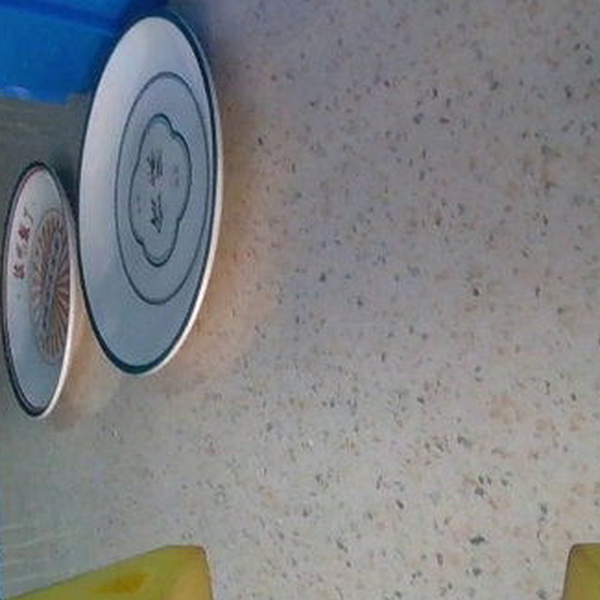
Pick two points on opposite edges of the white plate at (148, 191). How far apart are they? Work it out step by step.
Physical size ≈ 17.3 cm
Opposite edges: (149, 17), (149, 372)
Size in pixels = 372 − 17 = 355 px
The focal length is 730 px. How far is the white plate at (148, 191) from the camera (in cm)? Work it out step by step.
Depth = focal length × physical size / size in pixels = 730 × 17.3 / 355 = 35.6 cm
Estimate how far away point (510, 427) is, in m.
0.202
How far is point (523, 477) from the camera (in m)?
0.198
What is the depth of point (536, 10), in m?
0.194
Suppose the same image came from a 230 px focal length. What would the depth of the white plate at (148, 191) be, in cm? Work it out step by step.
Depth = focal length × physical size / size in pixels = 230 × 17.3 / 355 = 11.2 cm
